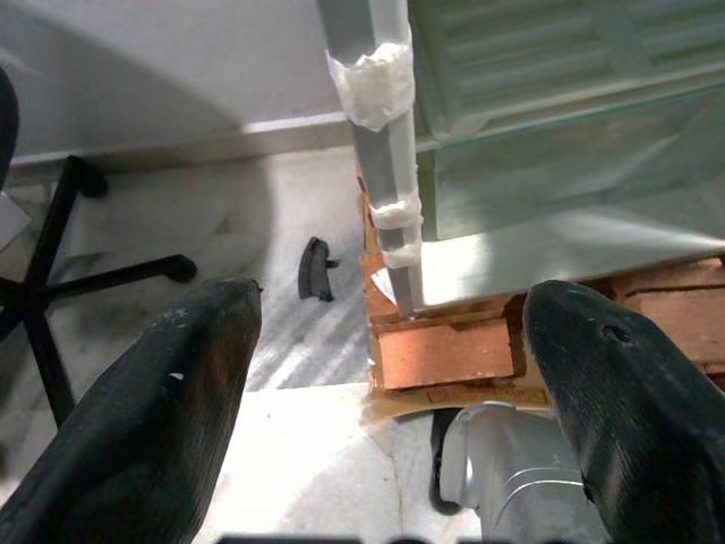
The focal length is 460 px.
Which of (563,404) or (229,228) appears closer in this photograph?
(563,404)

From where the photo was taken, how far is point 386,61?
0.174m

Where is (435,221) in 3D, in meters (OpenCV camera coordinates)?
(0.084, -0.060, 0.564)

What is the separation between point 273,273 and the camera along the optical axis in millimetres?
848

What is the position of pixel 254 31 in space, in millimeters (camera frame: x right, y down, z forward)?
(-172, -365, 693)

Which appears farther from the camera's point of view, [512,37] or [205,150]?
[205,150]

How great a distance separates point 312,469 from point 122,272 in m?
0.477

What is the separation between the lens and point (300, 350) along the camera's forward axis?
0.798 meters

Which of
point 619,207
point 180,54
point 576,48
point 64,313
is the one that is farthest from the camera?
point 64,313

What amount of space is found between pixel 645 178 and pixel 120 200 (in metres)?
0.919

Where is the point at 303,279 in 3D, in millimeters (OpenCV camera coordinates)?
(-116, 16, 837)

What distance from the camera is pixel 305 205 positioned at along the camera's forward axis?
87.5cm

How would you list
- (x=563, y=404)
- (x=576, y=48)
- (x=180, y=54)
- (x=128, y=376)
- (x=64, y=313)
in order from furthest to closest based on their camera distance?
1. (x=64, y=313)
2. (x=180, y=54)
3. (x=576, y=48)
4. (x=563, y=404)
5. (x=128, y=376)

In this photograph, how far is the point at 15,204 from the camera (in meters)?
0.923

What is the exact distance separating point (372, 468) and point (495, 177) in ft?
1.614

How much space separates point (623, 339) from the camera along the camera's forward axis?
0.069 meters

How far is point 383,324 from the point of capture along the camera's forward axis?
2.364 ft

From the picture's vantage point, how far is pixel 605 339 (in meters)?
0.071

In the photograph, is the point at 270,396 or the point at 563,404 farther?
the point at 270,396

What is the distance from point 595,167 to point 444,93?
258mm

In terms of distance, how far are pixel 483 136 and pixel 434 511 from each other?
56.9 centimetres

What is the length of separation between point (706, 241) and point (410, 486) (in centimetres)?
52.6

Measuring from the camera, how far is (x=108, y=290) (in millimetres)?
879
